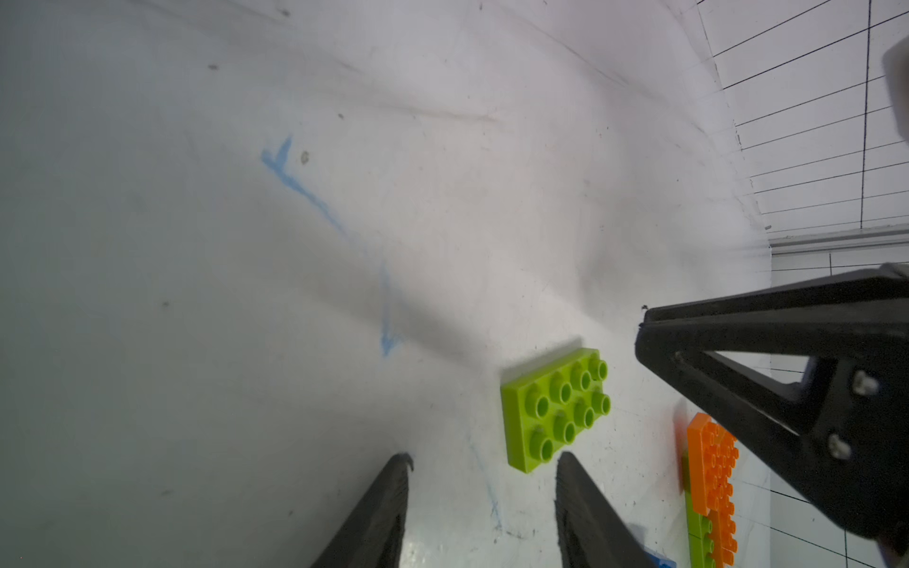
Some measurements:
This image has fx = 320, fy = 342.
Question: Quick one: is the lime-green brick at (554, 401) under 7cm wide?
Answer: yep

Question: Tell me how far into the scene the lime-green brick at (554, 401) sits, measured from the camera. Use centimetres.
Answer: 13.5cm

